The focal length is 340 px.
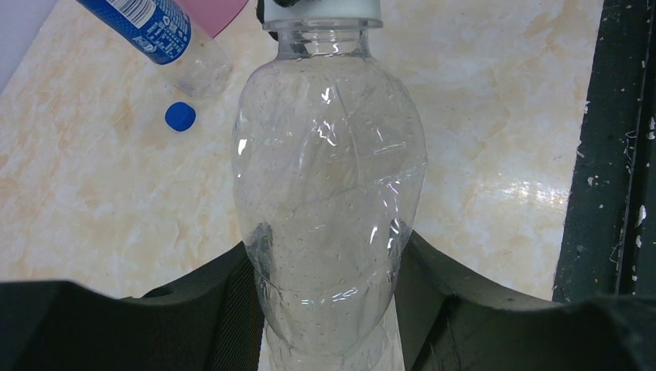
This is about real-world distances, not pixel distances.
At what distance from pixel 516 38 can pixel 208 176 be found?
306 mm

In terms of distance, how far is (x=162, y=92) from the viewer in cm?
38.3

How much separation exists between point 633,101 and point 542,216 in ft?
0.379

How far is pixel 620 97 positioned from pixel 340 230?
28.3 centimetres

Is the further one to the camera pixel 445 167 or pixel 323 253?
pixel 445 167

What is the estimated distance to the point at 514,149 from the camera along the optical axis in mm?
256

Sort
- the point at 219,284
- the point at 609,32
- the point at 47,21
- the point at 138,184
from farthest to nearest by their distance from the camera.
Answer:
the point at 47,21
the point at 138,184
the point at 609,32
the point at 219,284

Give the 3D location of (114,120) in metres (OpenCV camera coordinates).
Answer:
(-0.260, -0.077, 0.392)

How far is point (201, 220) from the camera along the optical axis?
0.314 m

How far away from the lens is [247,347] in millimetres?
96

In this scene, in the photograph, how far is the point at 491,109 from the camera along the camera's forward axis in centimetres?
27.0

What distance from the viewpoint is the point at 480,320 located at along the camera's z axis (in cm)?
6.3

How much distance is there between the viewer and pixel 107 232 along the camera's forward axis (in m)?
0.342

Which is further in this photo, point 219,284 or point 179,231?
point 179,231

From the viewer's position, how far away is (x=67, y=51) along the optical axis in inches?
18.23

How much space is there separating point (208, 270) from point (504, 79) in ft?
0.912

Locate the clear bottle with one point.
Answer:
[329, 193]

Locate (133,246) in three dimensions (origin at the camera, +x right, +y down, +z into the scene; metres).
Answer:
(-0.198, 0.061, 0.327)
